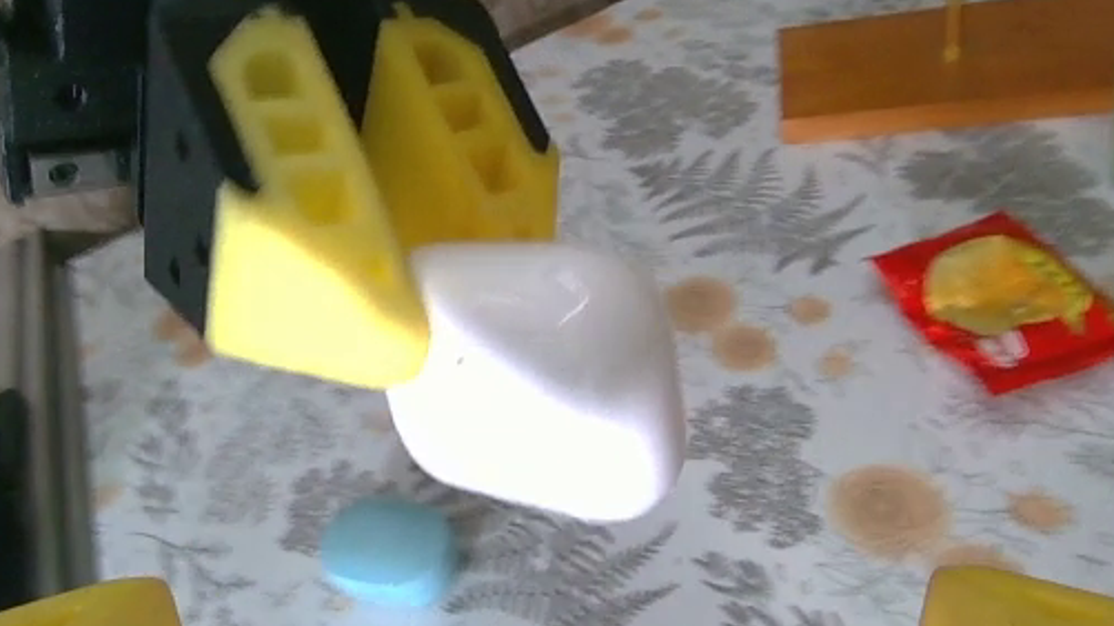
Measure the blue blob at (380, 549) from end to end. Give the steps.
Physical size: about 5.8 cm
Opposite edges: (324, 535), (456, 568)
Apparent size = sqrt((456 - 324)^2 + (568 - 535)^2) = 136 px
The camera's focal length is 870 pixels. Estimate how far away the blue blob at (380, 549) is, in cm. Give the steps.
Depth = focal length * physical size / apparent size = 870 * 5.8 / 136 = 37.1 cm
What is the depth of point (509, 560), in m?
0.36
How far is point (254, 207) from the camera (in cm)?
13.1
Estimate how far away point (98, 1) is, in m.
0.15
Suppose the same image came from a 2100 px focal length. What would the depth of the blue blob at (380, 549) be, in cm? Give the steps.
Depth = focal length * physical size / apparent size = 2100 * 5.8 / 136 = 89.6 cm
